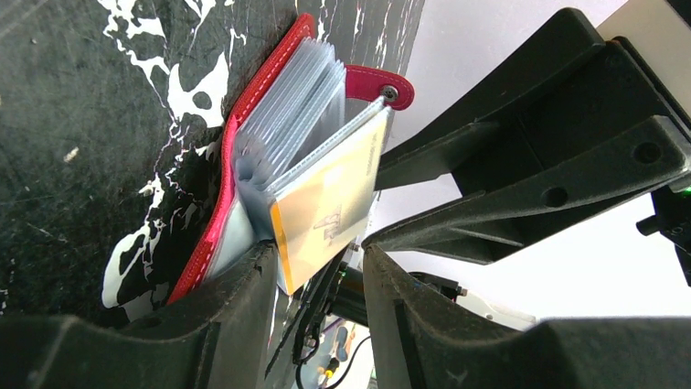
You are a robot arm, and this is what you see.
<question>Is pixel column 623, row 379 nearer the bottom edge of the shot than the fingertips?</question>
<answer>Yes.</answer>
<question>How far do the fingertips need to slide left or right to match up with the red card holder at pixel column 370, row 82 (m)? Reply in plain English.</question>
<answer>The lateral move that lines the hand up with the red card holder at pixel column 370, row 82 is 0.022 metres right.</answer>
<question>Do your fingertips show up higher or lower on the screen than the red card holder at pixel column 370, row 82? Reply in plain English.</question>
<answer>The fingertips are lower in the image.</answer>
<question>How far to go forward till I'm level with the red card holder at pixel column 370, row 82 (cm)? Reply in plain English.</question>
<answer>Along the tool axis, the red card holder at pixel column 370, row 82 sits beyond the tool tip by 7.0 centimetres.</answer>
